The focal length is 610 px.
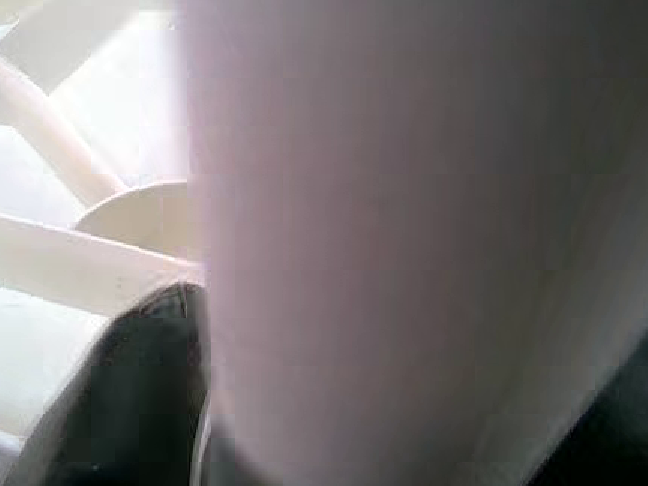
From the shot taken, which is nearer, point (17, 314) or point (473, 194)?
point (473, 194)

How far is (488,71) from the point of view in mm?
56

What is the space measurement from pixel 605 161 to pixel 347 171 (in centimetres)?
2.6

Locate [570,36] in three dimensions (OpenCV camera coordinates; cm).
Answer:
(2.2, -1.8, 5.5)

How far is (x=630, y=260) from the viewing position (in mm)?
74

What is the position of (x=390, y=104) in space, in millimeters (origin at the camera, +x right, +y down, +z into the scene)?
(6, -13, 59)

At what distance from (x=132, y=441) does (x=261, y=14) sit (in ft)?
0.148

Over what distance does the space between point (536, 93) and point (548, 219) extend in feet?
0.043

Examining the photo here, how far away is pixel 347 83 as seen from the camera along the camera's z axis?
0.061 meters

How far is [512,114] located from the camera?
0.189ft

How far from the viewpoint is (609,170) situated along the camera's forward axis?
6.3cm

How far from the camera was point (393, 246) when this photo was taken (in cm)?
6.4

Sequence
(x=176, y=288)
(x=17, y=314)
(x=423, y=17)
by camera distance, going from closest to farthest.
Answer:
1. (x=423, y=17)
2. (x=176, y=288)
3. (x=17, y=314)

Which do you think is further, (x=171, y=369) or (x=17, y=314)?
(x=17, y=314)

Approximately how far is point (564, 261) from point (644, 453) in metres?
0.020

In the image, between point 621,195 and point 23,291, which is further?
point 23,291

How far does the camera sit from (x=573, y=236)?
65 mm

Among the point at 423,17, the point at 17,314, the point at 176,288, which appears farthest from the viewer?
the point at 17,314

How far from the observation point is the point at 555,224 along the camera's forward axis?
63mm

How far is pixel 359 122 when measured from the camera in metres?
0.061

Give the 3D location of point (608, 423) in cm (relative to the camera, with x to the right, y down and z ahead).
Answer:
(3.0, 1.9, 6.7)
